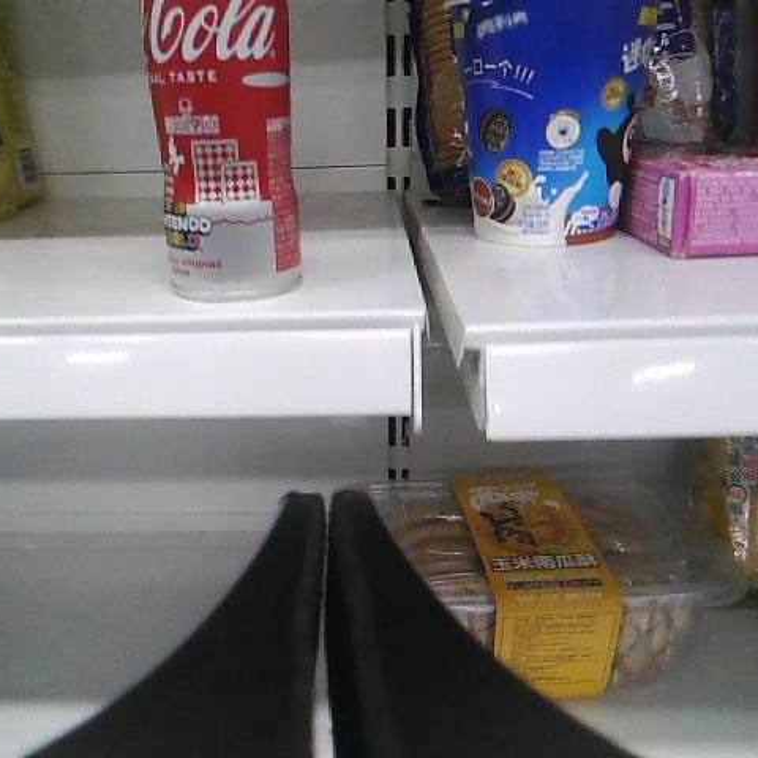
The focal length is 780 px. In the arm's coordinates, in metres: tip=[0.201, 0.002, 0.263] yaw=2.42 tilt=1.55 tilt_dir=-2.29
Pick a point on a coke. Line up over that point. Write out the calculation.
Coke: pixel (226, 157)
Going straight down, the gripper lands: below the picture
Offset right in the picture ~ -0.032 m
Offset up in the picture ~ 0.183 m
Picture right, in the arm's axes = (cos(yaw), sin(yaw)) = (cos(2.42), sin(2.42)) = (-0.751, 0.661)
Picture up, in the arm's axes = (-sin(yaw), cos(yaw)) = (-0.661, -0.751)
Move = offset right * picture right + offset up * picture up = -0.032 * (-0.751, 0.661) + 0.183 * (-0.661, -0.751) = (-0.097, -0.159) m
New position = tip + move = (0.201, 0.002) + (-0.097, -0.159) = (0.104, -0.157) m
Distance to move = sqrt((-0.097)**2 + (-0.159)**2) = 0.186 m
Already lined up (within 0.02 m)? 0.186 >= 0.02, so no
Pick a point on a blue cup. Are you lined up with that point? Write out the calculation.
Blue cup: pixel (548, 119)
Going straight down, the gripper lands: below the picture
Offset right in the picture ~ 0.099 m
Offset up in the picture ~ 0.249 m
Picture right, in the arm's axes = (cos(yaw), sin(yaw)) = (cos(2.42), sin(2.42)) = (-0.751, 0.661)
Picture up, in the arm's axes = (-sin(yaw), cos(yaw)) = (-0.661, -0.751)
Move = offset right * picture right + offset up * picture up = 0.099 * (-0.751, 0.661) + 0.249 * (-0.661, -0.751) = (-0.239, -0.122) m
New position = tip + move = (0.201, 0.002) + (-0.239, -0.122) = (-0.038, -0.120) m
Distance to move = sqrt((-0.239)**2 + (-0.122)**2) = 0.268 m
Lined up (within 0.02 m)? 0.268 >= 0.02, so no
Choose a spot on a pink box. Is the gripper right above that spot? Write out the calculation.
Pink box: pixel (724, 198)
Going straight down, the gripper lands: below the picture
Offset right in the picture ~ 0.159 m
Offset up in the picture ~ 0.209 m
Picture right, in the arm's axes = (cos(yaw), sin(yaw)) = (cos(2.42), sin(2.42)) = (-0.751, 0.661)
Picture up, in the arm's axes = (-sin(yaw), cos(yaw)) = (-0.661, -0.751)
Move = offset right * picture right + offset up * picture up = 0.159 * (-0.751, 0.661) + 0.209 * (-0.661, -0.751) = (-0.258, -0.052) m
New position = tip + move = (0.201, 0.002) + (-0.258, -0.052) = (-0.057, -0.050) m
Distance to move = sqrt((-0.258)**2 + (-0.052)**2) = 0.263 m
Lined up (within 0.02 m)? 0.263 >= 0.02, so no
